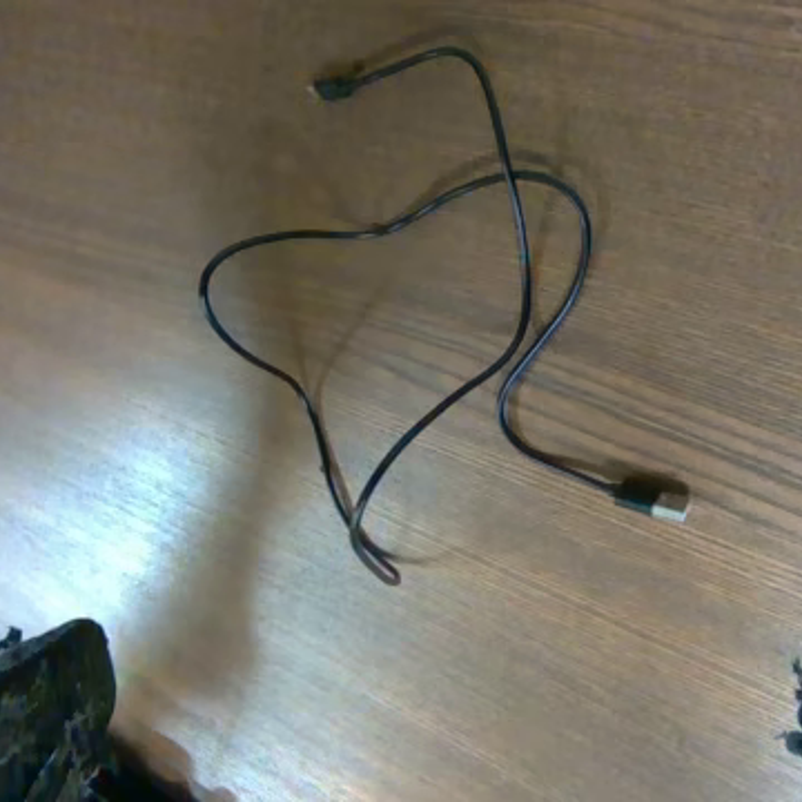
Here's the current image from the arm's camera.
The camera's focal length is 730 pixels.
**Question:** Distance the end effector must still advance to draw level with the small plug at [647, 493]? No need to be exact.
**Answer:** 0.18 meters

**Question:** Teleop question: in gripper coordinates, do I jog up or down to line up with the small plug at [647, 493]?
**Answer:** Down

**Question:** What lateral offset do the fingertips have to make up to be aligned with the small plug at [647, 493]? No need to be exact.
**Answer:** Right: 0.07 meters

